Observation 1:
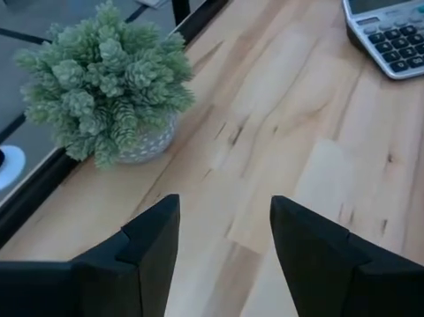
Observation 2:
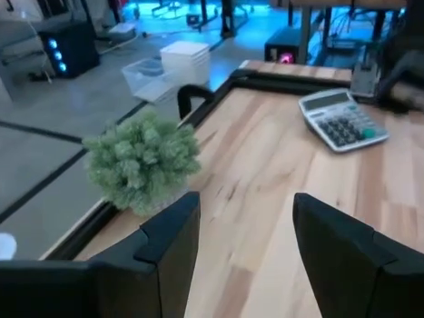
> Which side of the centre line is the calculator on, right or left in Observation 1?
right
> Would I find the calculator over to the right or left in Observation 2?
right
